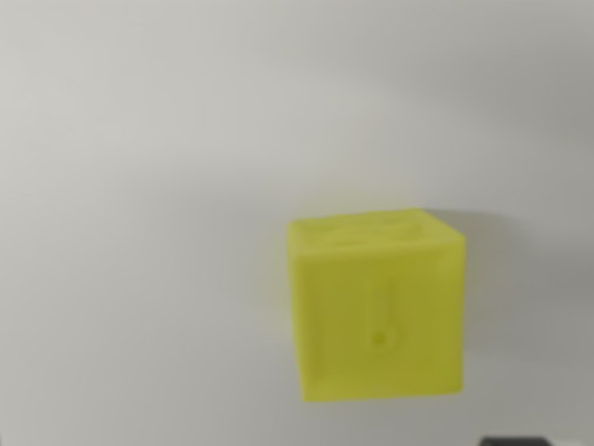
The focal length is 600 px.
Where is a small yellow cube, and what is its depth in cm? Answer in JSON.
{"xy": [379, 276], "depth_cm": 19.9}
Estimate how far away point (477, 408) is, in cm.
26.4
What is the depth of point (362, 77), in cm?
22.7
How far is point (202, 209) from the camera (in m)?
0.242
